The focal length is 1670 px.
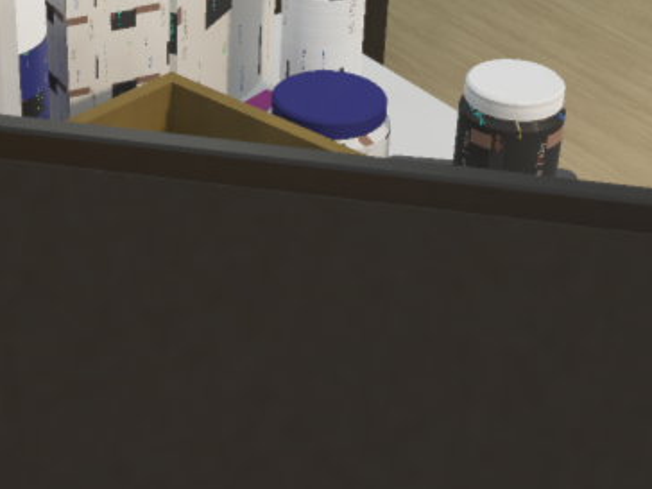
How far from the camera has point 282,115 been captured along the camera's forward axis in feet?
3.662

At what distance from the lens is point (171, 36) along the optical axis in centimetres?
119.6

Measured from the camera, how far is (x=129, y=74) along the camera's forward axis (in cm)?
112.8

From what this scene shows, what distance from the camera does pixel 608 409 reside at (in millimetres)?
436

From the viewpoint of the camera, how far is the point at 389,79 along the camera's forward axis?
1.386 metres

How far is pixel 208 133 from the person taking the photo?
1095mm

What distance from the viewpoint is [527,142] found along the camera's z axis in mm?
1082

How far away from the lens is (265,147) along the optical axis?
41.6cm

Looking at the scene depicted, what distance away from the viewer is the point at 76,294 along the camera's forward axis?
441mm
